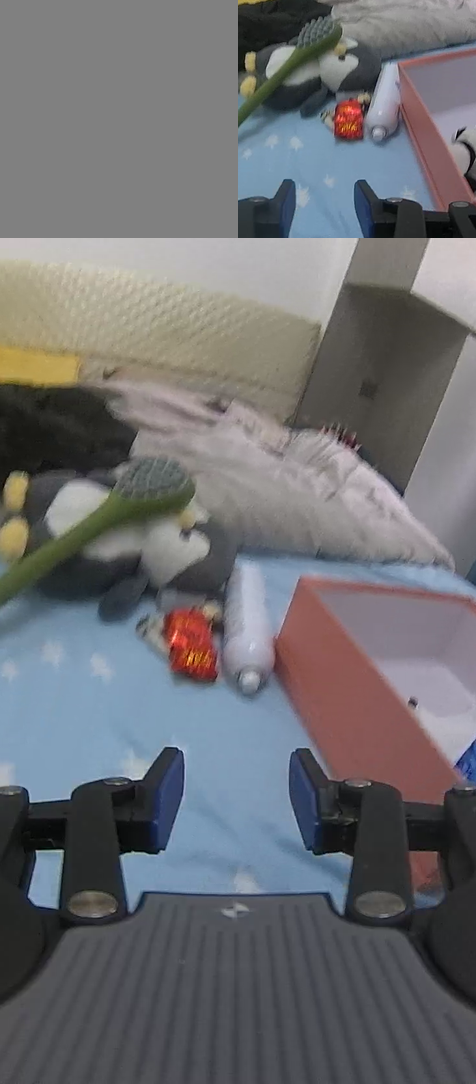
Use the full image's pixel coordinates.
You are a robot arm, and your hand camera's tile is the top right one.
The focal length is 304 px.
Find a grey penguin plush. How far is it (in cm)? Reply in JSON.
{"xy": [318, 74], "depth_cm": 67.9}
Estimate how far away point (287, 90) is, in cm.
66.5
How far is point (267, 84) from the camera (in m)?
0.65
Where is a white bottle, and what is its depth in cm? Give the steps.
Pixel: (386, 107)
Edges: (371, 98), (399, 107)
Apparent span = sqrt((399 - 371)**2 + (107 - 98)**2) = 29 px
Real span ~ 5.7 cm
Distance = focal length * real span / apparent span = 304 * 5.7 / 29 = 59.8 cm
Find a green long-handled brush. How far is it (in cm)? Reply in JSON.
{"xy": [274, 78], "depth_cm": 65.2}
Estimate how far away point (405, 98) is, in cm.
52.6
